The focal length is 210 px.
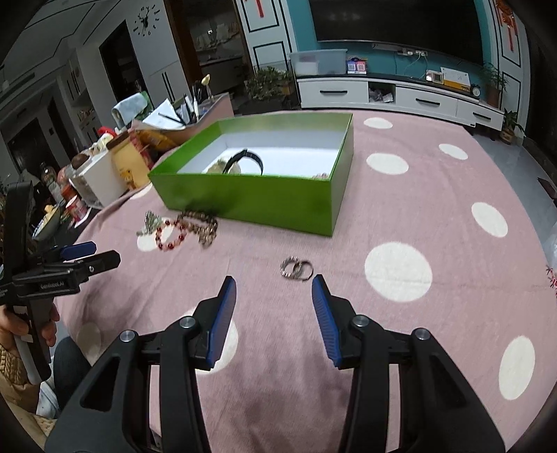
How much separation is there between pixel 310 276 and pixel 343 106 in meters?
1.834

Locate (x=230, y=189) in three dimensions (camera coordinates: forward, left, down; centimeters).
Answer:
(23.3, 4.9, -4.1)

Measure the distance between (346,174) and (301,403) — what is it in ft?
0.861

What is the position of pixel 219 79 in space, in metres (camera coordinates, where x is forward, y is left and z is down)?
(2.758, 0.896, -2.351)

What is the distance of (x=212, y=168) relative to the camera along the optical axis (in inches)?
13.48

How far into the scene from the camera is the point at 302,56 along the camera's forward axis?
4.372 ft

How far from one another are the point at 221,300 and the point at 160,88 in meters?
3.282

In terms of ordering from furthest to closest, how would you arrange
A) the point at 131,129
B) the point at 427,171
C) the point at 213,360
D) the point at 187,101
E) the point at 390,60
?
the point at 390,60 → the point at 187,101 → the point at 131,129 → the point at 427,171 → the point at 213,360

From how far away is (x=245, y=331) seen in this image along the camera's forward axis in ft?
0.566

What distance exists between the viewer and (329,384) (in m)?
0.127

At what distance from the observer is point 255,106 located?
1.660 m

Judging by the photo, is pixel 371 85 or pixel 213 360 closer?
pixel 213 360

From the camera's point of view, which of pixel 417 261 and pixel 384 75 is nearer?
pixel 417 261

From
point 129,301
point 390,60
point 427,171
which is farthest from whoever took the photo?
point 390,60

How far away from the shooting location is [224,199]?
9.86 inches

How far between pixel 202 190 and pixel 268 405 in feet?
0.796

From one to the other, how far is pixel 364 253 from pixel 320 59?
178.5cm

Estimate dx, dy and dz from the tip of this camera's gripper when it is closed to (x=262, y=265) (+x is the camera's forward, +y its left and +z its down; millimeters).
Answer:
(92, 15, 4)

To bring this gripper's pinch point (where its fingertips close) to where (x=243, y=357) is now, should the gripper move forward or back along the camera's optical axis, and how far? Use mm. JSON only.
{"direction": "forward", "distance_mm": 26}

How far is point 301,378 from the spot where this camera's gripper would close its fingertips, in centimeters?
8.4

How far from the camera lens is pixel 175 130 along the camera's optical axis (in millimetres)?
474

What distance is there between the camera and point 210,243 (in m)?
0.256

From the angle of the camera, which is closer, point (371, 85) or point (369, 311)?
point (369, 311)

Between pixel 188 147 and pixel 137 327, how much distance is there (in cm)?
30.6

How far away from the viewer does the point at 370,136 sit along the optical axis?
388mm

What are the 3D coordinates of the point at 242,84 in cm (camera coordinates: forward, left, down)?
(331.8, 62.1, -263.9)

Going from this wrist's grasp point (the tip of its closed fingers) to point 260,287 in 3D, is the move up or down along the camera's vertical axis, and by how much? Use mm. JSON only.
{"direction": "down", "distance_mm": 23}
